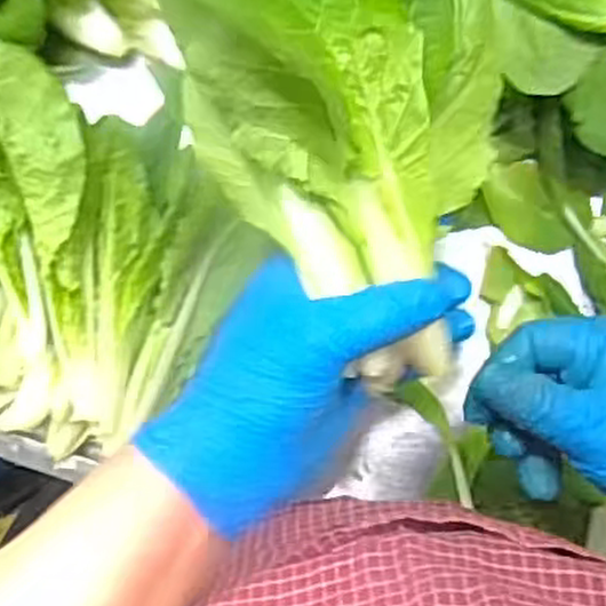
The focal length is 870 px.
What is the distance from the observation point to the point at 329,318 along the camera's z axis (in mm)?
357

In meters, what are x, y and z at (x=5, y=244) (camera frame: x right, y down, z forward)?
(-0.173, -0.033, 0.504)

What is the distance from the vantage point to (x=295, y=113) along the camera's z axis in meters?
0.33

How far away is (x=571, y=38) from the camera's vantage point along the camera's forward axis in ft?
1.49

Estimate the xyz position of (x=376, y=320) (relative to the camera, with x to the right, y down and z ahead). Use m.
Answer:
(0.030, 0.008, 0.355)

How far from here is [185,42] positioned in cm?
32.5

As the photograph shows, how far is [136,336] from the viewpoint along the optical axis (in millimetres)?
506

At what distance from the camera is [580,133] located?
1.536ft

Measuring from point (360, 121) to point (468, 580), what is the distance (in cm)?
17.7

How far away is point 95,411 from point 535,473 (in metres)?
0.28

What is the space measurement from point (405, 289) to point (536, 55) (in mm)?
180

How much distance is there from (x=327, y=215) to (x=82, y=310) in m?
0.21

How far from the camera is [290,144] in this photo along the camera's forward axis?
0.33 meters

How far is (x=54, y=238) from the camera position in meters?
0.47

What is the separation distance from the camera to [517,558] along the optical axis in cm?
34.1

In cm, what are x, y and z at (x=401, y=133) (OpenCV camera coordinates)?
(3.7, -6.3, 33.7)

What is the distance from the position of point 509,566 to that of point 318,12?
0.23 meters
